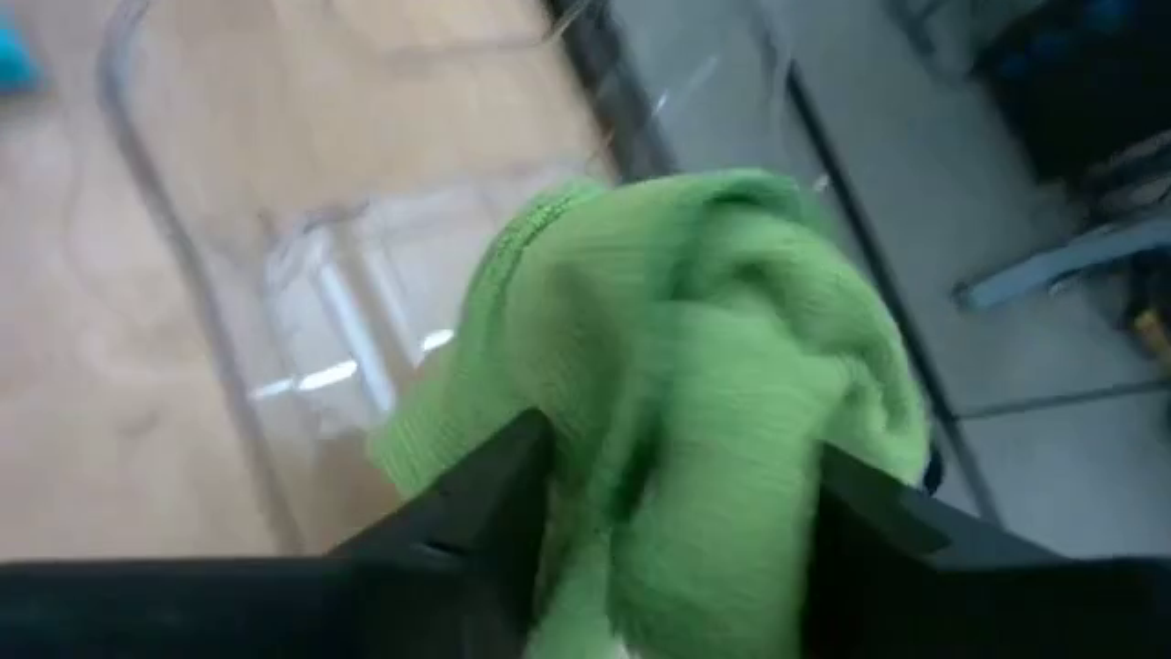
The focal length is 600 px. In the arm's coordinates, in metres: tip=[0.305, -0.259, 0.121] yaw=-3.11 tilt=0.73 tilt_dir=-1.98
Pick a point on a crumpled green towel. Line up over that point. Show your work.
Crumpled green towel: at (696, 348)
Spot straight below the gripper: (647, 434)
Gap right in the picture ~ -0.008 m, after correcting for the viewing angle (in raw pixels, the point is right of the landing spot)
Gap up in the picture ~ 0.008 m
Picture right, in the arm's axes = (cos(yaw), sin(yaw)) = (cos(-3.11), sin(-3.11)) = (-1.000, -0.032)
Picture up, in the arm's axes = (-sin(yaw), cos(yaw)) = (0.032, -1.000)
Move = gap right * picture right + gap up * picture up = -0.008 * (-1.000, -0.032) + 0.008 * (0.032, -1.000) = (0.008, -0.008) m
New position = tip + move = (0.305, -0.259) + (0.008, -0.008) = (0.313, -0.267) m
Length of the move = sqrt(0.008**2 + (-0.008)**2) = 0.011 m
Lined up to begin with (within 0.02 m)? 0.011 < 0.02, so yes
